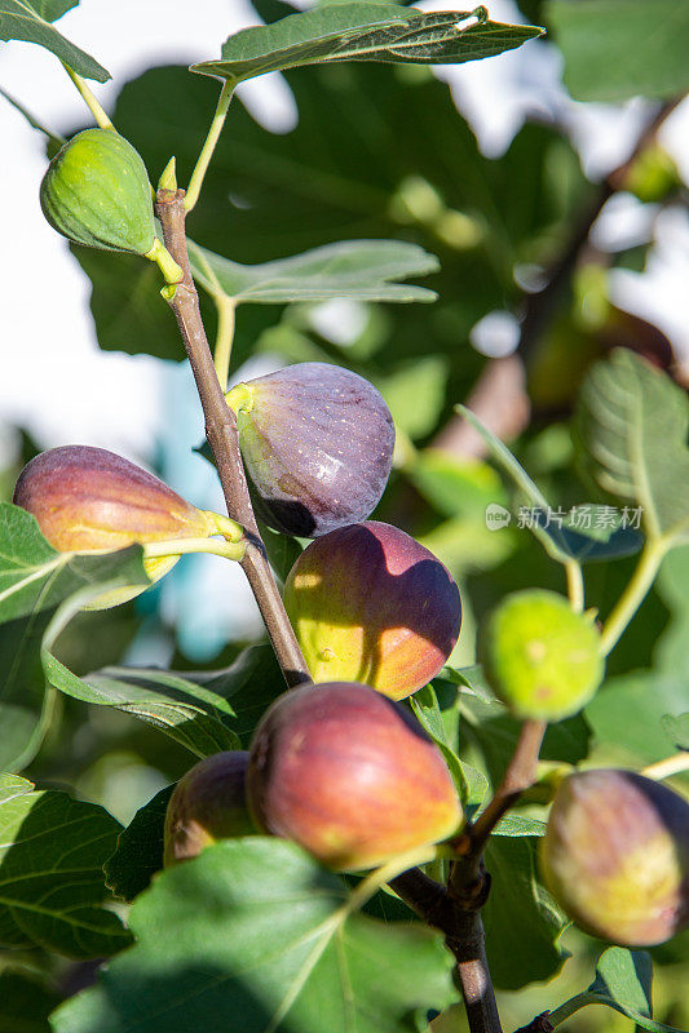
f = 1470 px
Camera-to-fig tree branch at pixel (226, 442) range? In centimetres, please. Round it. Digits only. 35
